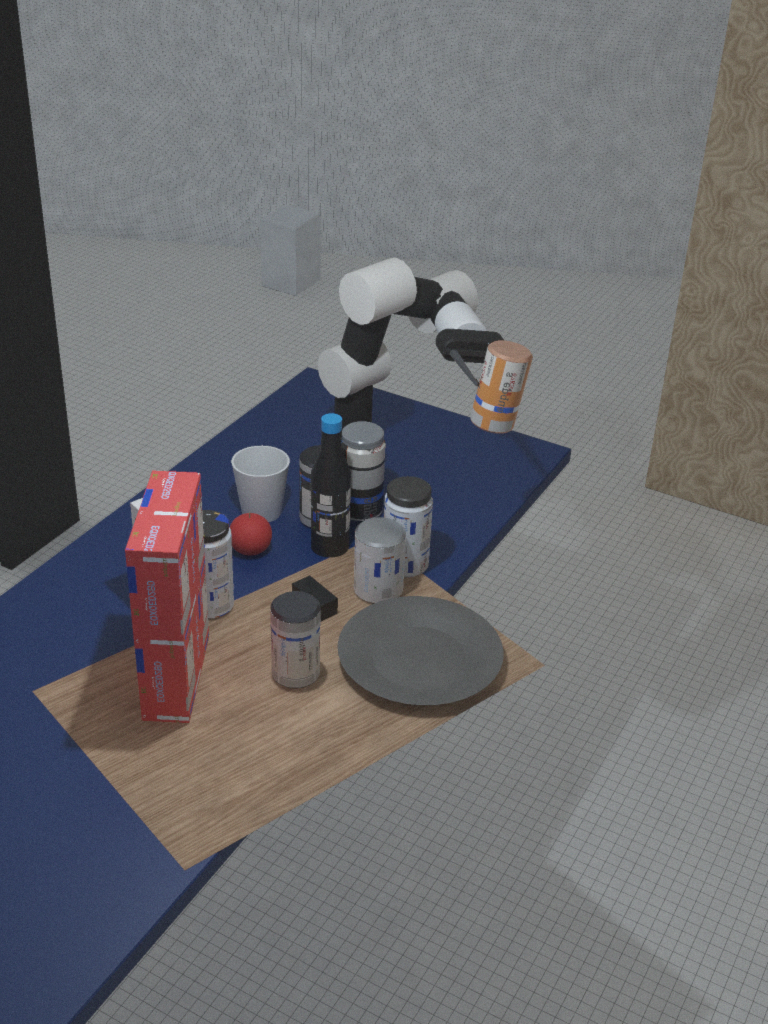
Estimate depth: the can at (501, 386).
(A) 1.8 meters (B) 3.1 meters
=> (A)
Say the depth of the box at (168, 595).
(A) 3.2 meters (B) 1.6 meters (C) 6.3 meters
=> (B)
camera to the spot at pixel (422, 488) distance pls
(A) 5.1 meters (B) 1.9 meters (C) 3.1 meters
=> (B)
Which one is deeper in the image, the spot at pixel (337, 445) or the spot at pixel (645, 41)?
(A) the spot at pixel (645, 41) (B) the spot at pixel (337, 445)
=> (A)
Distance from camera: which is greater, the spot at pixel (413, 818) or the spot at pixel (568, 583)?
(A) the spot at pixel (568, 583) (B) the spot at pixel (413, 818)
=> (A)
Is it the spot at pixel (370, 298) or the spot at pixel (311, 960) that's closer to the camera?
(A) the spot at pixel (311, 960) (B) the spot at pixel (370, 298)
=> (B)
